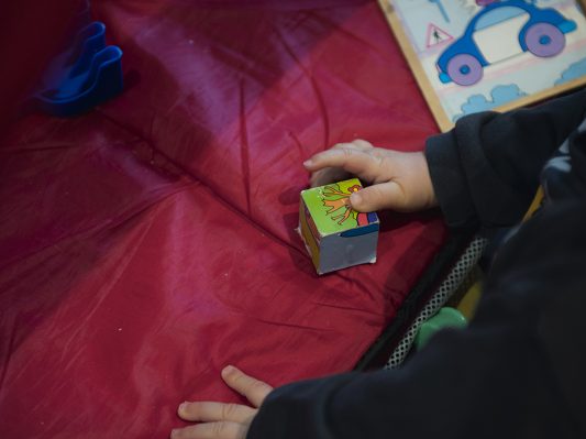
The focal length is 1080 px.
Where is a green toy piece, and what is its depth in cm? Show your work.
Pixel: (439, 325)
Edge pixels: (415, 340), (460, 313)
Span in the image = √((460 - 415)² + (340 - 313)²) = 52 px
True span ≈ 3.3 cm
Distance from the camera = focal length × true span / span in the image = 1080 × 3.3 / 52 = 68.5 cm
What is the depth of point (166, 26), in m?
0.737
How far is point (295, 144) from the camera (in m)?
0.694
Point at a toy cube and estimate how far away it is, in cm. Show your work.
Pixel: (336, 228)
Edge pixels: (319, 187), (353, 265)
Span in the image = √((353 - 319)² + (265 - 187)²) = 85 px
True span ≈ 4.9 cm
Distance from the camera = focal length × true span / span in the image = 1080 × 4.9 / 85 = 62.3 cm
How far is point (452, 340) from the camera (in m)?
0.478
